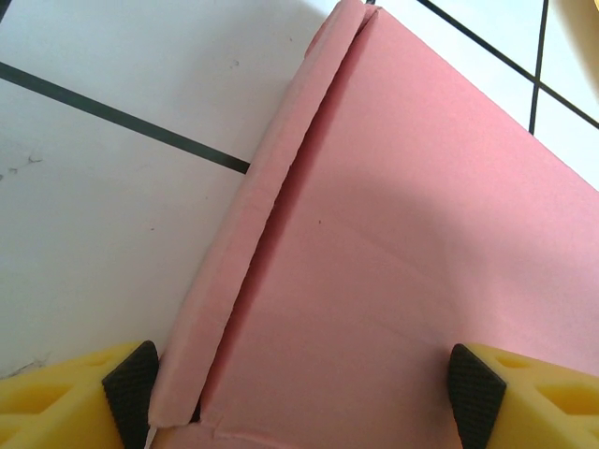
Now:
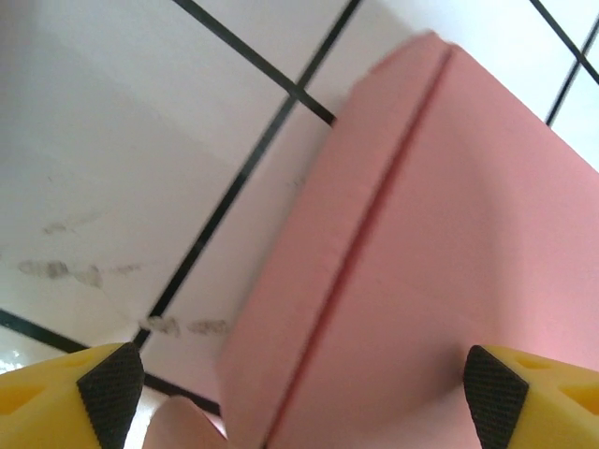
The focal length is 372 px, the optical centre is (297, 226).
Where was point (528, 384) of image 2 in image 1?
on the gripper
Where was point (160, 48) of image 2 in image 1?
out of view
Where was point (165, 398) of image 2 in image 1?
out of view
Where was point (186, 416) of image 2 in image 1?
out of view
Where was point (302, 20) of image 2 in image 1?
out of view
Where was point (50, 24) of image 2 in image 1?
out of view
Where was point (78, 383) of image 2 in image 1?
on the gripper
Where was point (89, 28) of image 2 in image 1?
out of view
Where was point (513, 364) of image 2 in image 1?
on the gripper
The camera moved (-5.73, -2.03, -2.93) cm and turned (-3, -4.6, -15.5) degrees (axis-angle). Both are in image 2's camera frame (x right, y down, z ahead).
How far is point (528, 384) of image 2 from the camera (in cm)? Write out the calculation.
Match in image 1: it moves with the camera, so can't triangulate
Depth by eye ≈ 7.0 cm
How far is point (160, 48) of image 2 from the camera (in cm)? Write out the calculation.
Match in image 1: out of view, so can't triangulate
Depth by eye ≈ 10.6 cm
